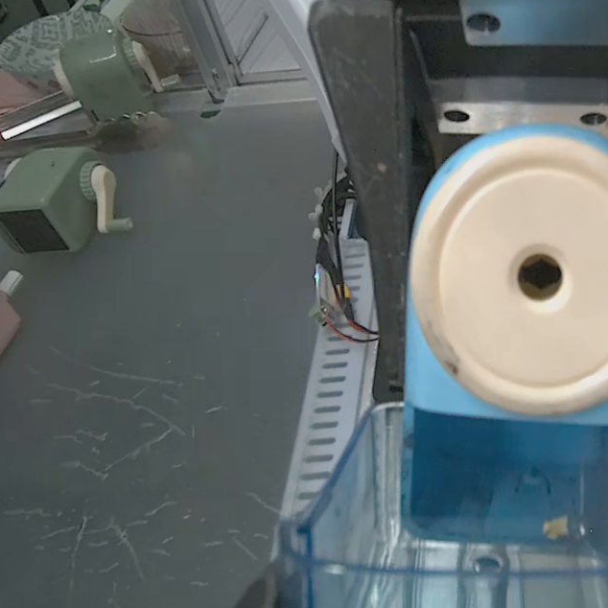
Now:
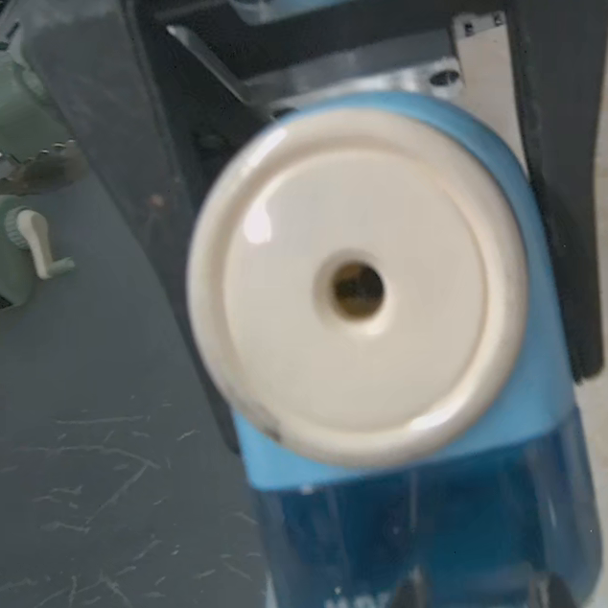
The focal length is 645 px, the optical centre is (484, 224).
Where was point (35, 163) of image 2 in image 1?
[113, 124]
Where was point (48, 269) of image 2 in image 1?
[107, 225]
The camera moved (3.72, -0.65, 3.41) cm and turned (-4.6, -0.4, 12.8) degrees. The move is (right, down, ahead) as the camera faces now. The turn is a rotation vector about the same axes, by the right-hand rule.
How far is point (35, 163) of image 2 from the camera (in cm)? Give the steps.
Same point in image 1: (113, 124)
Lens distortion: small, but non-square pixels can throw off triangulation
Depth by eye ~ 60.7 cm
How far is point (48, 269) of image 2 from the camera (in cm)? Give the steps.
Same point in image 1: (107, 225)
Lens distortion: small
Corrected for the turn = (107, 225) rotated by (4.6, 0.4, -12.8) degrees = (118, 256)
Parallax in x = 118 - 48 = 70 px
Pixels from centre = 118 - 484 = -366 px
Depth = (focal length * move right - pixels from centre * move ahead) / parallax = (645 * 3.72 - (-366) * 3.41) / 70 = (2399.4 - (-1248.06)) / 70 = 3647.46 / 70 = 52.1 cm
